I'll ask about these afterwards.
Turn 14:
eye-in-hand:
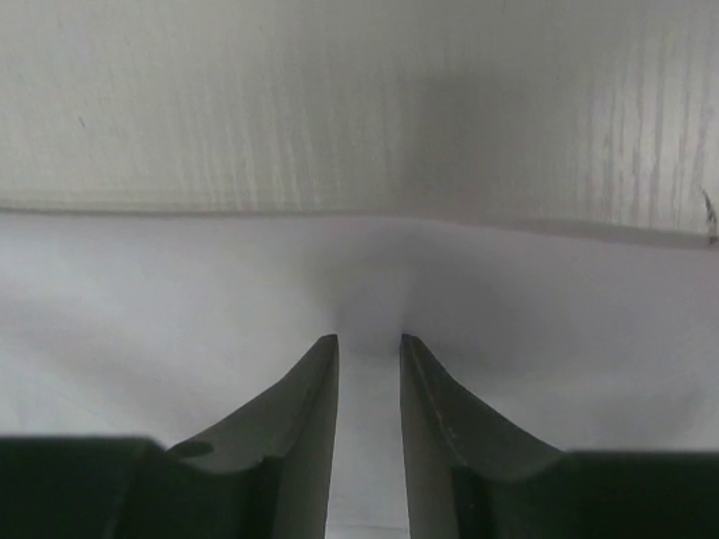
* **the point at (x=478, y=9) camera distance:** 0.122 meters.
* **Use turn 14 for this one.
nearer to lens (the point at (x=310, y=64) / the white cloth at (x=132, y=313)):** The point at (x=310, y=64).
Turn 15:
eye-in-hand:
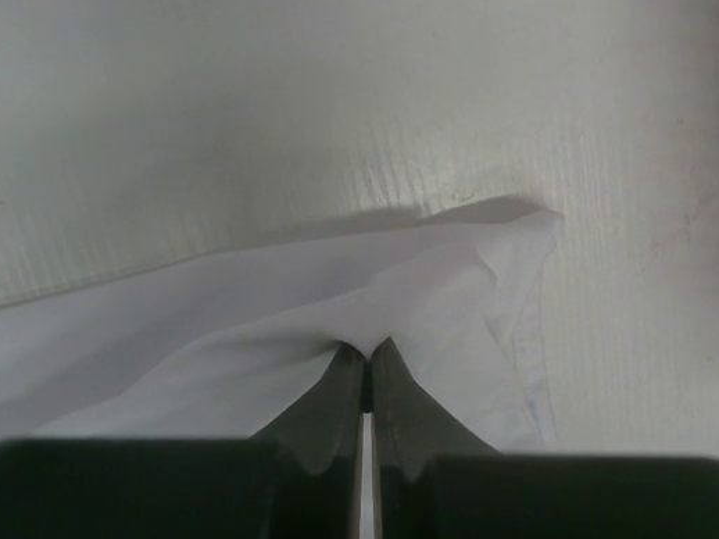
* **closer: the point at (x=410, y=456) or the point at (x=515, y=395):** The point at (x=410, y=456).
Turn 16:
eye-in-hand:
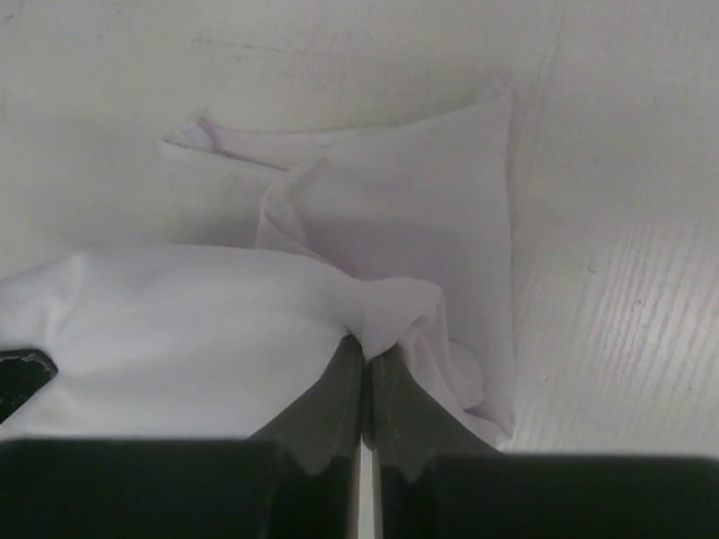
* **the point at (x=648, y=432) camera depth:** 0.240 meters.
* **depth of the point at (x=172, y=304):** 0.196 meters.
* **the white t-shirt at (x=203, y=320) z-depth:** 0.194 meters.
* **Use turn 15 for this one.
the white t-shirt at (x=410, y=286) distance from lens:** 0.198 meters.
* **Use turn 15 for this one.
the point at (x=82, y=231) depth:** 0.186 meters.
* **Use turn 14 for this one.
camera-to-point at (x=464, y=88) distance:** 0.129 meters.
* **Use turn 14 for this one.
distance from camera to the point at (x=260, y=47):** 0.139 meters.
